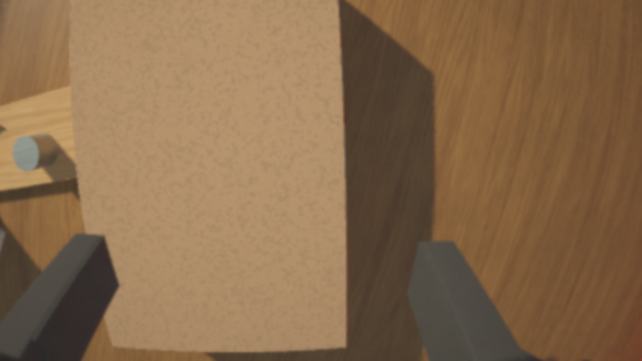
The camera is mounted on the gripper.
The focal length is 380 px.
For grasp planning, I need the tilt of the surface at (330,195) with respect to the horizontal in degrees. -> about 0°
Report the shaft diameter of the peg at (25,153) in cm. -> about 2.7 centimetres
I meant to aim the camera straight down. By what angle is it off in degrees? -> about 11°
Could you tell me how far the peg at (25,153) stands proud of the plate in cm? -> about 2.7 centimetres
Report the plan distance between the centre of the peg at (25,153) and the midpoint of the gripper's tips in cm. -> about 18.7 centimetres
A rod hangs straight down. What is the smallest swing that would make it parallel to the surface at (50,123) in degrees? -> about 90°
